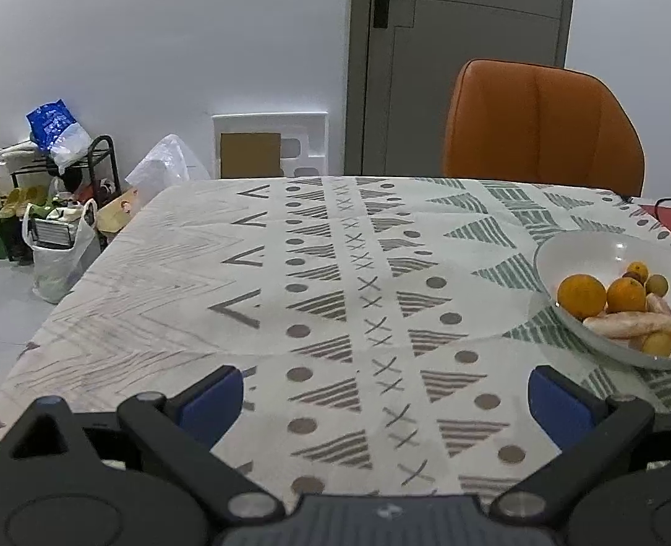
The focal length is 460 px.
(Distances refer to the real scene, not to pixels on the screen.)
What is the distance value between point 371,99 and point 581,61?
87.6 cm

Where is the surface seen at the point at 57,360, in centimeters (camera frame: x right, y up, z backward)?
(-23.0, -7.2, -32.4)

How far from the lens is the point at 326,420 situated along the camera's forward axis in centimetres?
29.2

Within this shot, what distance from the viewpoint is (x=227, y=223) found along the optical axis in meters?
0.529

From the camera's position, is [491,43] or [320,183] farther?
[491,43]

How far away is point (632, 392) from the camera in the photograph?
11.65 inches

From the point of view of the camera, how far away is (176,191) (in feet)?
2.017

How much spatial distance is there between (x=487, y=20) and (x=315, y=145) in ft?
2.847

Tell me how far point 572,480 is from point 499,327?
1.055 feet

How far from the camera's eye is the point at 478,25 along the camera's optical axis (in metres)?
1.572

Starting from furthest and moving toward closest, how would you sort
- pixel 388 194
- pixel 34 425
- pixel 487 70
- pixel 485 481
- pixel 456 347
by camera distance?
pixel 487 70
pixel 388 194
pixel 456 347
pixel 485 481
pixel 34 425

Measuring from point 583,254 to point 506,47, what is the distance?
154.7 centimetres

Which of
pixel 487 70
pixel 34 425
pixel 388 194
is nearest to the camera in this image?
pixel 34 425

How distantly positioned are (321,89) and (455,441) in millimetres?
1681

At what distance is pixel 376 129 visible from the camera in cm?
180.8

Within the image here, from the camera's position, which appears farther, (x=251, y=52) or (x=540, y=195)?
(x=251, y=52)

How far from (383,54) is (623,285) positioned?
1.555m

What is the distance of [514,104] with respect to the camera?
33.11 inches

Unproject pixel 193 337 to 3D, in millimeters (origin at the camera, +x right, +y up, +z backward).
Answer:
(-115, -51, -356)

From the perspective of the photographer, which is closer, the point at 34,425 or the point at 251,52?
the point at 34,425

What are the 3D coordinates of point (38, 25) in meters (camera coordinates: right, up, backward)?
(-1.355, 1.059, -1.501)

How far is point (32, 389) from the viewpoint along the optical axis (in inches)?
11.65

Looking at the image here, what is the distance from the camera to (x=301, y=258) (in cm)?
45.5
